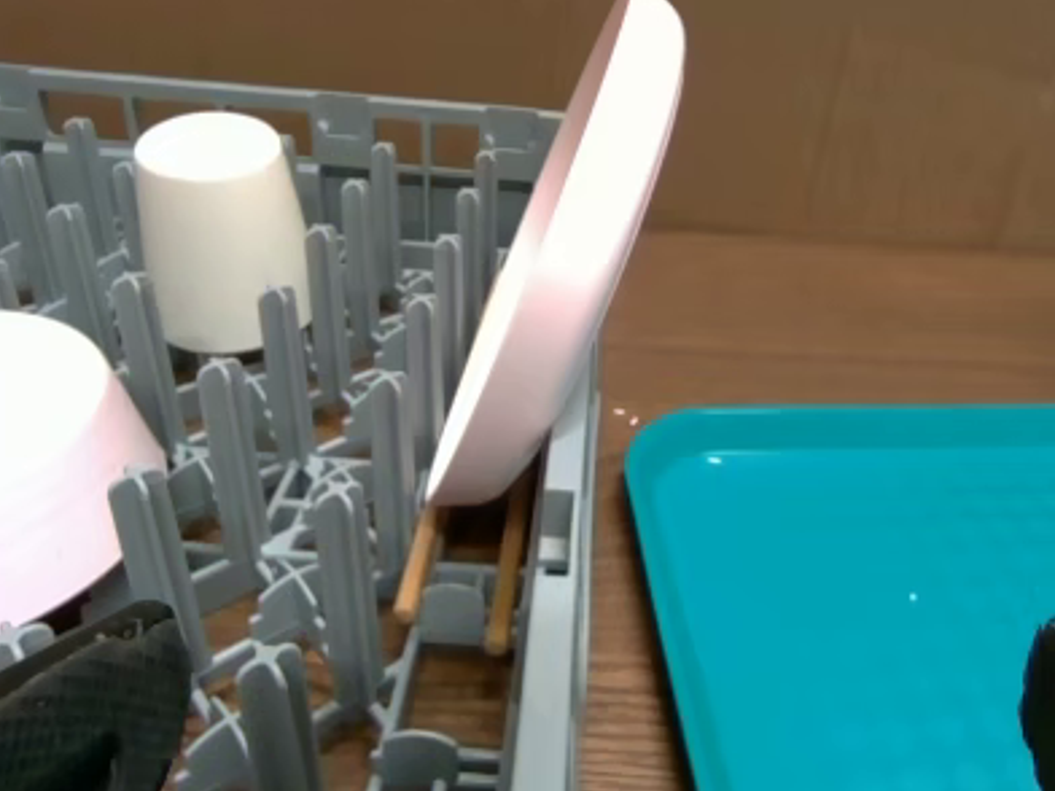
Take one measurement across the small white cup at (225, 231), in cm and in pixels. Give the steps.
Real size ≈ 6.5 cm
Endpoints: (141, 241), (304, 223)
Size in the image = √((304 - 141)² + (241 - 223)²) = 164 px
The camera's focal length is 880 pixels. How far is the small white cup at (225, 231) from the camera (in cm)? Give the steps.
Distance = focal length × real size / size in the image = 880 × 6.5 / 164 = 34.9 cm
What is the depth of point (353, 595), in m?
0.23
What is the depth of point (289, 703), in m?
0.18
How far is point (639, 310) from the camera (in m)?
0.51
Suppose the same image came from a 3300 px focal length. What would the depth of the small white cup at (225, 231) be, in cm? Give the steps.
Distance = focal length × real size / size in the image = 3300 × 6.5 / 164 = 130.8 cm
